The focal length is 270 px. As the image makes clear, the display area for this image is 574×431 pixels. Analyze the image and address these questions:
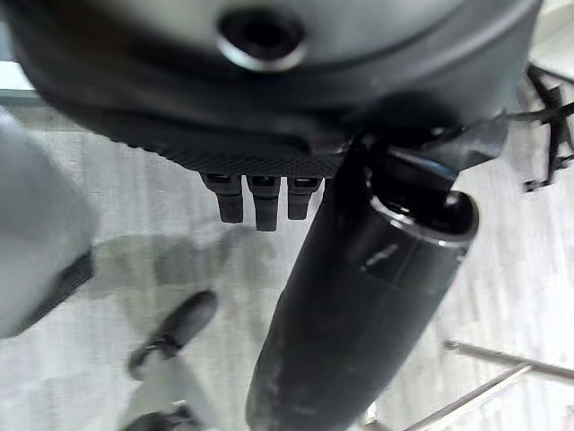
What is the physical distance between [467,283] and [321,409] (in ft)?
3.303

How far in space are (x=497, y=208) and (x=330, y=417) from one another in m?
1.188

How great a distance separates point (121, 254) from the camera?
1.827ft

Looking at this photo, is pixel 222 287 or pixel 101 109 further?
pixel 222 287

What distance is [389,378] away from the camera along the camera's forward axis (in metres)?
0.071

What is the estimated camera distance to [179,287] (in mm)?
588

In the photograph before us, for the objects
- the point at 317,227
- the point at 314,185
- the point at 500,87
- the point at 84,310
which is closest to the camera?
the point at 500,87

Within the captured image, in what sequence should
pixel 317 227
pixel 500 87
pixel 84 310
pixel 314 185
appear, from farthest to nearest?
pixel 84 310
pixel 314 185
pixel 317 227
pixel 500 87

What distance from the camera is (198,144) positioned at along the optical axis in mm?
63

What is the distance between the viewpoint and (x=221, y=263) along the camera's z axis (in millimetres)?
624

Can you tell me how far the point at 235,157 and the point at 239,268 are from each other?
0.590 metres

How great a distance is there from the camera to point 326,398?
74 mm

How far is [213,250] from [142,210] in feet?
0.557

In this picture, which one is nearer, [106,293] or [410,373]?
[106,293]

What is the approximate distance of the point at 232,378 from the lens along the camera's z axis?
0.607 metres

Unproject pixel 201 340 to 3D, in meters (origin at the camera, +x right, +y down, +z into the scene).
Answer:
(-0.215, 0.250, 0.593)

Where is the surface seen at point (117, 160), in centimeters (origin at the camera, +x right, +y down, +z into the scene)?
(-38.5, -13.9, 57.4)

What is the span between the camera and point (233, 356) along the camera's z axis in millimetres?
613

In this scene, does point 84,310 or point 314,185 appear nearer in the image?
point 314,185

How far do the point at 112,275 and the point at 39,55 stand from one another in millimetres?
613

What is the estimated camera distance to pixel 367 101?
0.164 ft

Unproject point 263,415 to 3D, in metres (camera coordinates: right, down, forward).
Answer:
(-0.012, 0.062, 0.088)

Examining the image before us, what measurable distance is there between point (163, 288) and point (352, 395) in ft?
1.952
